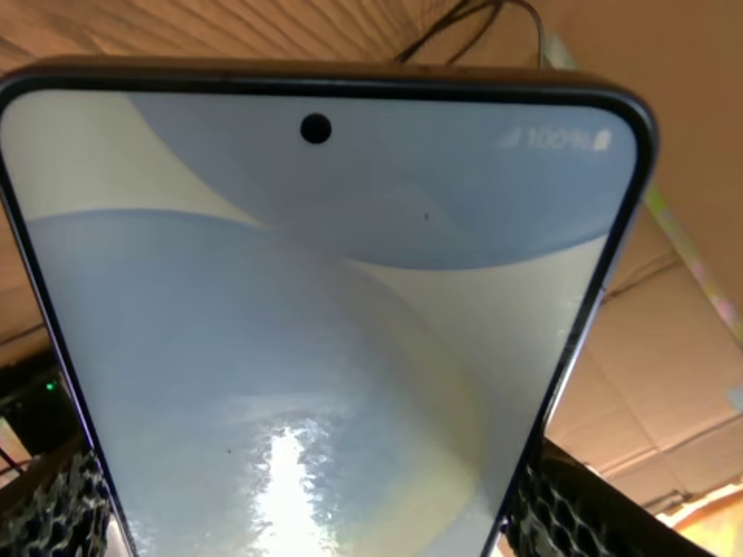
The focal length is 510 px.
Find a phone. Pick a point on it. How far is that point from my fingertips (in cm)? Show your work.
Where the fingertips would meet: pixel (315, 457), depth ≈ 9.5 cm
Phone: pixel (321, 234), depth ≈ 6.1 cm
Ahead = object depth - fingertip depth = 6.1 - 9.5 = -3.4 cm
Right of the fingertips ≈ 0.1 cm
Down from the fingertips ≈ -3.9 cm
Distance = √(ahead² + right² + down²) = √((-3.4)² + 0.1² + (-3.9)²) = 5.2 cm
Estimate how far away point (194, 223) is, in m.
0.060
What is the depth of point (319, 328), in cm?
6.9
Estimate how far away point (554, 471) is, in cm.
7.9
